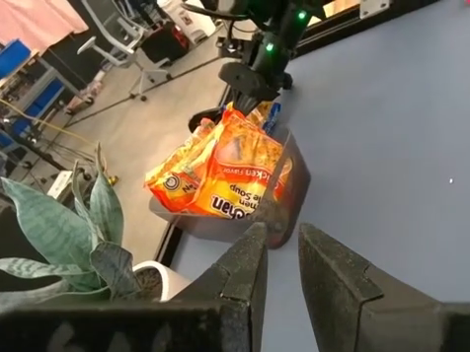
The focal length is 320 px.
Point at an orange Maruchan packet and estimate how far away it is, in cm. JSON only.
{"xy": [247, 152], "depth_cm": 35.5}
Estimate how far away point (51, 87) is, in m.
4.223
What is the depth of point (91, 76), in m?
4.822
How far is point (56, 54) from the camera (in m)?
4.407
